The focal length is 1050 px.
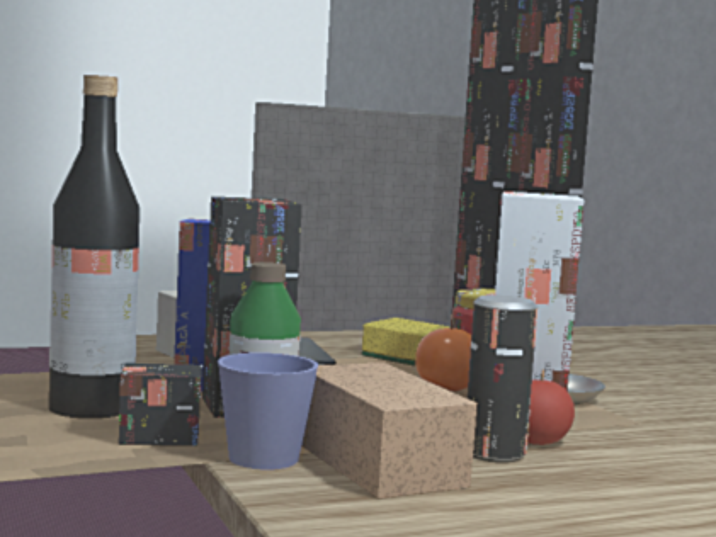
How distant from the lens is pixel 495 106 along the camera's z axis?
2.611 m

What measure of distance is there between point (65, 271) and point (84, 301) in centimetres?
3.1

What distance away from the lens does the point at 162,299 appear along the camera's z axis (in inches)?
47.77

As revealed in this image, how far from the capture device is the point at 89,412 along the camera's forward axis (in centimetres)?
92.6

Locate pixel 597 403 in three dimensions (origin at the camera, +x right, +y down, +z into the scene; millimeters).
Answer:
(251, 142, 1095)

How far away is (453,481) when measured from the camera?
79.0 centimetres

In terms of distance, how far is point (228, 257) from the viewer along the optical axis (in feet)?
3.068

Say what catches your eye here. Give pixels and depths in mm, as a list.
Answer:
- bottle (94,267): 910 mm
- cup (266,406): 799 mm
- box (160,405): 854 mm
- can (502,376): 854 mm

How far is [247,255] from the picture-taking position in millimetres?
940

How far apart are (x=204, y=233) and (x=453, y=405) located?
0.357m

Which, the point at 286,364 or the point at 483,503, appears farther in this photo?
the point at 286,364

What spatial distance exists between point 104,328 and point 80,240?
0.263 ft

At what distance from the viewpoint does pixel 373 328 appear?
1.254m

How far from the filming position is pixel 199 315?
3.400ft

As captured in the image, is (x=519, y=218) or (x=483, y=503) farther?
(x=519, y=218)

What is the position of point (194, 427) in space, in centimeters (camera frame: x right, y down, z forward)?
(-13.4, 13.1, 86.0)

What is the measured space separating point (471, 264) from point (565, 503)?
1.957m
